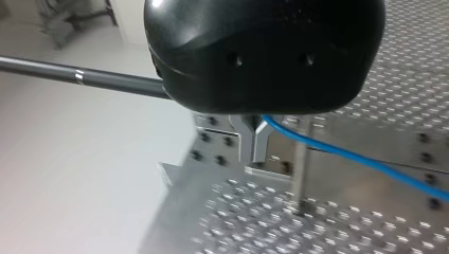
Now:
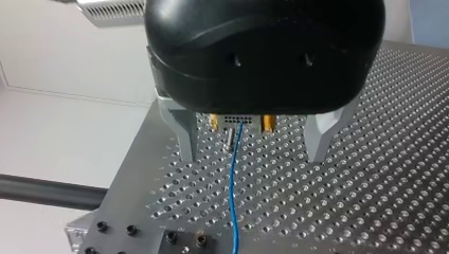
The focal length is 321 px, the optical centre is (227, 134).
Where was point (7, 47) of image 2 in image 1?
[128, 10]
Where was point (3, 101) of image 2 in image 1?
[126, 58]
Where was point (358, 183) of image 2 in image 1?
out of view
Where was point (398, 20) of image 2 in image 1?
out of view
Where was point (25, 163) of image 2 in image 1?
[145, 108]
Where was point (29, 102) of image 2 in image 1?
[146, 58]
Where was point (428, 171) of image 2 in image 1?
out of view
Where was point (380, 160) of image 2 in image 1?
out of view
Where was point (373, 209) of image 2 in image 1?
out of view
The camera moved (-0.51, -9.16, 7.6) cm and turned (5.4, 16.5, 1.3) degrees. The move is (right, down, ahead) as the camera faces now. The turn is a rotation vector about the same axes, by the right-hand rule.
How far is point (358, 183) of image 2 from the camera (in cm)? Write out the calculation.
Match in image 1: out of view, so can't triangulate
Estimated depth: about 42.3 cm
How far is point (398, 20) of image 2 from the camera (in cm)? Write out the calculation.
Match in image 1: out of view, so can't triangulate
Estimated depth: about 122.3 cm
